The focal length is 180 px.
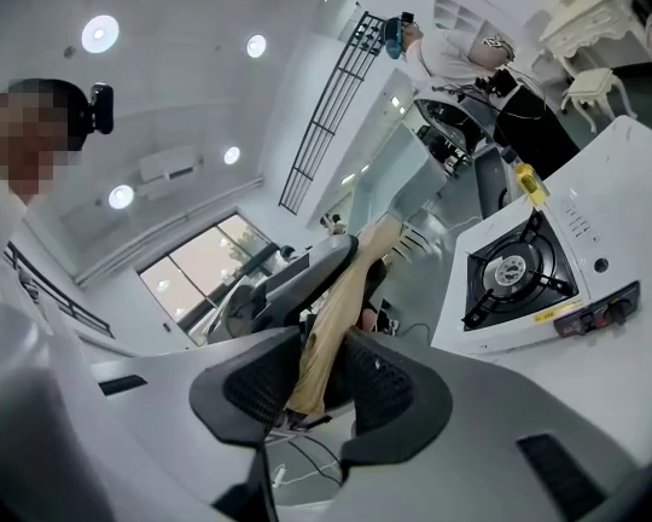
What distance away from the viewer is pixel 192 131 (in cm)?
289.7

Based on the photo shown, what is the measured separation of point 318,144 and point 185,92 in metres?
3.31

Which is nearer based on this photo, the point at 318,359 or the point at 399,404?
the point at 399,404

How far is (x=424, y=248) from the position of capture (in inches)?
104.35

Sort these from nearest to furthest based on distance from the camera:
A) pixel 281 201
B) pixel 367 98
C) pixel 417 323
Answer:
1. pixel 417 323
2. pixel 367 98
3. pixel 281 201

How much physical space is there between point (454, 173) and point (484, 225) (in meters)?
3.73

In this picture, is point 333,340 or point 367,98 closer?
point 333,340

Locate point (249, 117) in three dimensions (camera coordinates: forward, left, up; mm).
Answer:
(3694, 2004, 3691)

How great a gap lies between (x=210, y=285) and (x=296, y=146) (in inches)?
168.50

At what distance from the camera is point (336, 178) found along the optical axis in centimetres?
478.5

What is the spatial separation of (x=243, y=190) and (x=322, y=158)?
2.75 metres

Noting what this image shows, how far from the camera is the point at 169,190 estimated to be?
10.983 ft

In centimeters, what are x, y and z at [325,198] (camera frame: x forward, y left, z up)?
(537.0, 1.2, 189.8)

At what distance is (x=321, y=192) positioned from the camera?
5.01 meters

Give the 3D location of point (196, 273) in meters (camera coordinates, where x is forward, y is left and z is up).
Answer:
(3.968, 3.203, -0.377)

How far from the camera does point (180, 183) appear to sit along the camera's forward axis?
3491 millimetres

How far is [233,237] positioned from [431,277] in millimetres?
4922

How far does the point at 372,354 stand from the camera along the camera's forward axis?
0.08m

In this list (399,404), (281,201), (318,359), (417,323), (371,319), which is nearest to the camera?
(399,404)

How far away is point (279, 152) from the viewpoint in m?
4.71

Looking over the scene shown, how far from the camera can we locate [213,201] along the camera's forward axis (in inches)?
175.99

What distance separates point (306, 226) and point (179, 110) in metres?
4.67

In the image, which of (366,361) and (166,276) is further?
(166,276)
